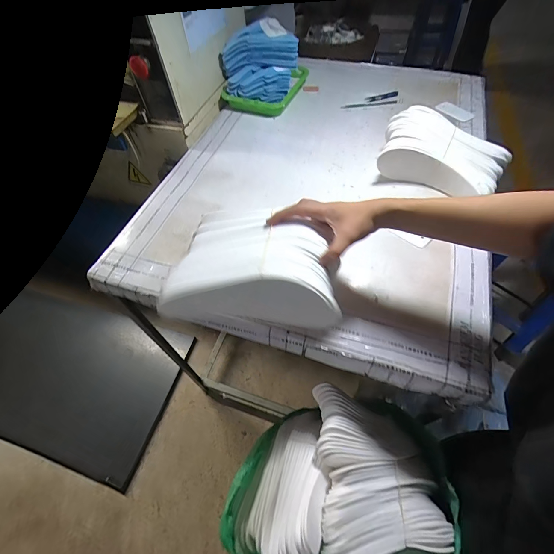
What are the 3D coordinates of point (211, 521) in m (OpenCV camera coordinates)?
(-0.233, 0.873, 1.105)

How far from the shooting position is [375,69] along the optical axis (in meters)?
1.059

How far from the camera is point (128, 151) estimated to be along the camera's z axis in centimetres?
92.4

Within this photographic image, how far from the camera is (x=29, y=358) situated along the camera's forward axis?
138.7 centimetres

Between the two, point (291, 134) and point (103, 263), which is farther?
point (291, 134)

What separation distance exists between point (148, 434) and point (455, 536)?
1.154 metres

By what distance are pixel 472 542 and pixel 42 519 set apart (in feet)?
4.617

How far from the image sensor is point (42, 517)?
3.677 feet

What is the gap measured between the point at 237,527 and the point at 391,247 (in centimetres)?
56.8

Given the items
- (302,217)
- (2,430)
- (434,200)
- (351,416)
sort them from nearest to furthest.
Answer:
(434,200) < (302,217) < (351,416) < (2,430)

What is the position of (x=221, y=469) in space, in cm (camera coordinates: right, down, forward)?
(-21.5, 73.9, 119.0)

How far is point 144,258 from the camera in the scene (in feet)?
2.073

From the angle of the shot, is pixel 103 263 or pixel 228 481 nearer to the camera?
pixel 103 263

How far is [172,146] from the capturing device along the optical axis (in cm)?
86.5

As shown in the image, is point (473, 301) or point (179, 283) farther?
point (473, 301)

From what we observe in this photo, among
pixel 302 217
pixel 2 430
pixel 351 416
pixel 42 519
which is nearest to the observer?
pixel 302 217

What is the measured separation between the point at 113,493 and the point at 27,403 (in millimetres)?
551

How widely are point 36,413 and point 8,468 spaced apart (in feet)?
0.676

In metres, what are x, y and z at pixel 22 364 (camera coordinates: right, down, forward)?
(-1.126, 0.387, 1.368)

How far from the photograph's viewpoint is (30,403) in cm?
131.5

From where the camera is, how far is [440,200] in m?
0.421

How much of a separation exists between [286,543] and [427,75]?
1.237 metres

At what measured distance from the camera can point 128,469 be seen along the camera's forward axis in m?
1.208
